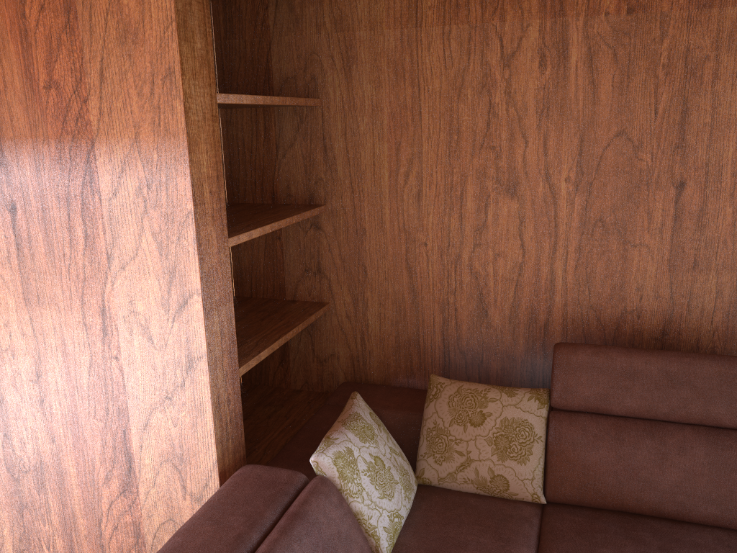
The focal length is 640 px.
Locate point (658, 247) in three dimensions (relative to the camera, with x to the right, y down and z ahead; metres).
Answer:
(0.90, -0.11, 2.05)

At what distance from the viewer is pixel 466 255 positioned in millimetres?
2252

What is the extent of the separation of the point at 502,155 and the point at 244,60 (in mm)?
1001

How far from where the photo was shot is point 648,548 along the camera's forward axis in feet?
5.69

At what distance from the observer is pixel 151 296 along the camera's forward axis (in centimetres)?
167

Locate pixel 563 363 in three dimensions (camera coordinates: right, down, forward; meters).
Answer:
(0.58, 0.26, 2.01)

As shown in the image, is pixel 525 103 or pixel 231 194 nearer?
pixel 525 103

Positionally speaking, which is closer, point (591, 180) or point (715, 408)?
point (715, 408)

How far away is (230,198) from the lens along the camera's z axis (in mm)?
2484

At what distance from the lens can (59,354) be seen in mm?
1822

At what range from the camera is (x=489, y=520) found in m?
1.87

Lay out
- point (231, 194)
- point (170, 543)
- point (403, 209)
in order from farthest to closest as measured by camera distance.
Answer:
point (231, 194) > point (403, 209) > point (170, 543)

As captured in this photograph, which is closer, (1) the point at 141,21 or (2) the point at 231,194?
(1) the point at 141,21

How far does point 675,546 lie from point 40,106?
6.72 feet

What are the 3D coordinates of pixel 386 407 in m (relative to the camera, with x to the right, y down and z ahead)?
(0.03, 0.45, 2.27)

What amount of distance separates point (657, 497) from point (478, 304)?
2.72 ft

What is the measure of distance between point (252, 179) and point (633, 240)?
138cm

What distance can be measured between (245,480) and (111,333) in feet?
1.78

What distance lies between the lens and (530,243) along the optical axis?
217 cm

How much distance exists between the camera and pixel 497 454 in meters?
1.97

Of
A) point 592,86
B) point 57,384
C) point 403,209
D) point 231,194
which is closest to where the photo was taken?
point 57,384

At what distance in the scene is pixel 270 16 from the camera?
226cm

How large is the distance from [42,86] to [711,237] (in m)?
1.96
